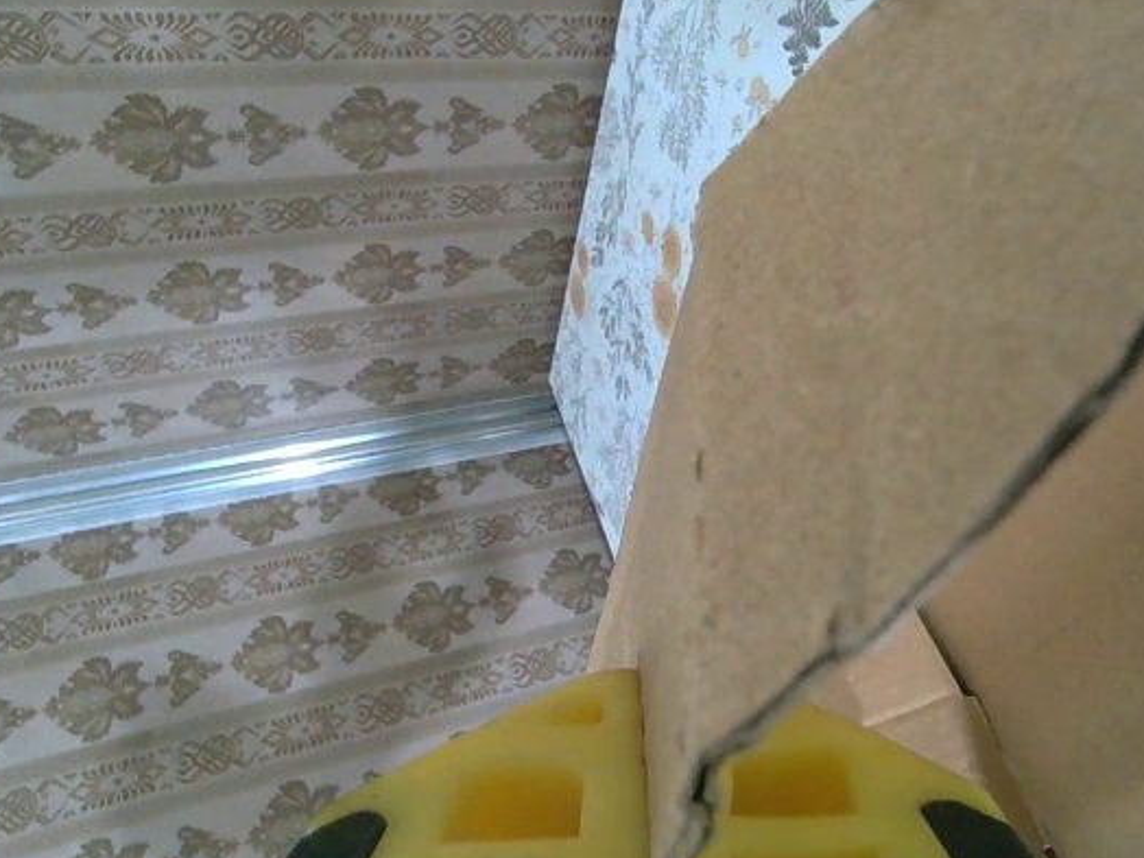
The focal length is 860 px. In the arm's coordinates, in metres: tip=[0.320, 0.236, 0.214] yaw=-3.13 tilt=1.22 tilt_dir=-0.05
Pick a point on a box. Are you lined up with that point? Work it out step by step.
Box: pixel (976, 389)
Spot straight below the gripper: right of the picture
Error right in the picture ≈ 0.030 m, after correcting for the viewing angle (in raw pixels, the point is left of the landing spot)
Error up in the picture ≈ 0.048 m
Picture right, in the arm's axes = (cos(yaw), sin(yaw)) = (cos(-3.13), sin(-3.13)) = (-1.000, -0.012)
Picture up, in the arm's axes = (-sin(yaw), cos(yaw)) = (0.012, -1.000)
Move = error right × picture right + error up × picture up = 0.030 × (-1.000, -0.012) + 0.048 × (0.012, -1.000) = (-0.029, -0.048) m
New position = tip + move = (0.320, 0.236) + (-0.029, -0.048) = (0.291, 0.188) m
Distance to move = √((-0.029)² + (-0.048)²) = 0.056 m
Lined up (within 0.02 m)? 0.056 ≥ 0.02, so no
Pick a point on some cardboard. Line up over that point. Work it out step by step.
Cardboard: pixel (952, 239)
Spot straight below the gripper: right of the picture
Error right in the picture ≈ 0.022 m, after correcting for the viewing angle (in raw pixels, the point is left of the landing spot)
Error up in the picture ≈ 0.055 m
Picture right, in the arm's axes = (cos(yaw), sin(yaw)) = (cos(-3.13), sin(-3.13)) = (-1.000, -0.012)
Picture up, in the arm's axes = (-sin(yaw), cos(yaw)) = (0.012, -1.000)
Move = error right × picture right + error up × picture up = 0.022 × (-1.000, -0.012) + 0.055 × (0.012, -1.000) = (-0.021, -0.055) m
New position = tip + move = (0.320, 0.236) + (-0.021, -0.055) = (0.299, 0.181) m
Distance to move = √((-0.021)² + (-0.055)²) = 0.059 m
Lined up before the move (within 0.02 m)? 0.059 ≥ 0.02, so no
